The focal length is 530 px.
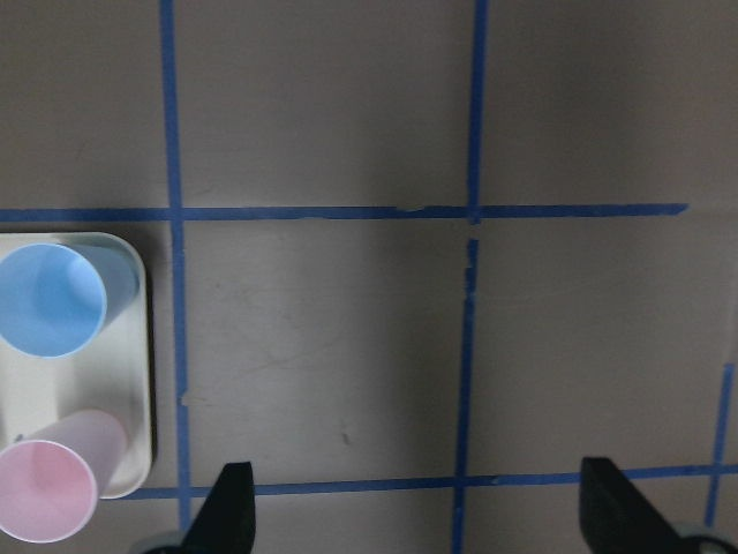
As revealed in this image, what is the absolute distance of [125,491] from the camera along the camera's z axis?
452 mm

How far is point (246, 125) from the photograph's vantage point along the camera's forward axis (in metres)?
0.424

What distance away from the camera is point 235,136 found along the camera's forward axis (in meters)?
0.425

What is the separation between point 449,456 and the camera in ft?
1.569

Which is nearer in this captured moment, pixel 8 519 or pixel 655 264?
pixel 8 519

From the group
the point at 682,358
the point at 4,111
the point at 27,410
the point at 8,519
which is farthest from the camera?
the point at 682,358

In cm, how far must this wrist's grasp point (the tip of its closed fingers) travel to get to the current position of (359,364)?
30.1

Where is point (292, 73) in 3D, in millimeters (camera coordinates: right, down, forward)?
(-63, -162, 420)

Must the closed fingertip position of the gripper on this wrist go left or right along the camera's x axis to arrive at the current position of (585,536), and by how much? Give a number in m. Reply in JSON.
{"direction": "right", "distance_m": 0.045}

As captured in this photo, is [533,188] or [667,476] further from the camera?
[667,476]

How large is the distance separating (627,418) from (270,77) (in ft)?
1.398

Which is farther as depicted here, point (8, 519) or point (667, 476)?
point (667, 476)

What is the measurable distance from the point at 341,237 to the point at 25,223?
0.822 feet

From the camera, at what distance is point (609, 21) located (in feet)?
1.410

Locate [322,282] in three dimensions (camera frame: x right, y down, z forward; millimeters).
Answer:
(-42, 2, 447)

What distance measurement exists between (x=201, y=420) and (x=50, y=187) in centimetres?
22.4

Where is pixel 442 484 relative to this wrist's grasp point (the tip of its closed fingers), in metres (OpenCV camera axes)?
(0.051, 0.127, 0.321)

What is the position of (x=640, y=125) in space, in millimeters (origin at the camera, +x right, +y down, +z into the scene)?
(224, -128, 445)

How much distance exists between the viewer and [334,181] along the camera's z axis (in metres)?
0.435

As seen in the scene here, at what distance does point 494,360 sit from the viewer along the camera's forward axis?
1.533 feet

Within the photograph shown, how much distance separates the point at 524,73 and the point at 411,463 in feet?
1.131

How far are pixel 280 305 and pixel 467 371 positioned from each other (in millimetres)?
171

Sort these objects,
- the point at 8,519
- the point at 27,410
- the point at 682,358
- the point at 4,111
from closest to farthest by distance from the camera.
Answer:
1. the point at 8,519
2. the point at 4,111
3. the point at 27,410
4. the point at 682,358

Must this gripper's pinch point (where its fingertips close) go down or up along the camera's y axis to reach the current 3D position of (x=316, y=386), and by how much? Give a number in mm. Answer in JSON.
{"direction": "down", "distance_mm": 34}

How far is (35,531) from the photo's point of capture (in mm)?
383

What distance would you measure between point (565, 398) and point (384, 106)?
0.977ft

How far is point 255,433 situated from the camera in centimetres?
46.3
